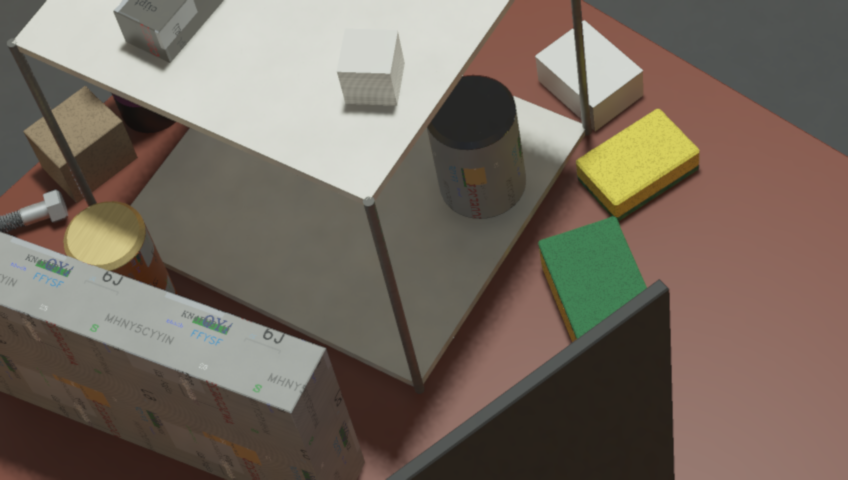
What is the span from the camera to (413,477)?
92.2 cm

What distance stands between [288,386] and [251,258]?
294mm

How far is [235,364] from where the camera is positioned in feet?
4.35

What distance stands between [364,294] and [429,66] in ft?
0.93

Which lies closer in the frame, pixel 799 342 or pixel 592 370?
pixel 592 370

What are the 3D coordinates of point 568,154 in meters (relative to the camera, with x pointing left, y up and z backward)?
(-0.123, 0.073, -1.604)

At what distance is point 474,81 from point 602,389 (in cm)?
56.9

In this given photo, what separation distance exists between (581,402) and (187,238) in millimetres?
687

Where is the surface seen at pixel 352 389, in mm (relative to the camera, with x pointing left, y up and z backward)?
(58, -121, -1518)

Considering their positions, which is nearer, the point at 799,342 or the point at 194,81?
the point at 194,81

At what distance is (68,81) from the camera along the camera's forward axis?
2.74 meters

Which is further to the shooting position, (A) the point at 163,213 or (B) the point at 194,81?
(A) the point at 163,213

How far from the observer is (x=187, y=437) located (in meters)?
1.44

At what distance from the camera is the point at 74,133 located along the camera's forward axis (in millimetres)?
1620

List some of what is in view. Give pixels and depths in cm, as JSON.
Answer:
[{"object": "can", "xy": [478, 148], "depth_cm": 148.9}]

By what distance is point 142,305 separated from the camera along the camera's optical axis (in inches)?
53.63

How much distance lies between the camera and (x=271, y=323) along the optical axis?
1.56 m

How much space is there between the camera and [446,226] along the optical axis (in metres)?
1.58
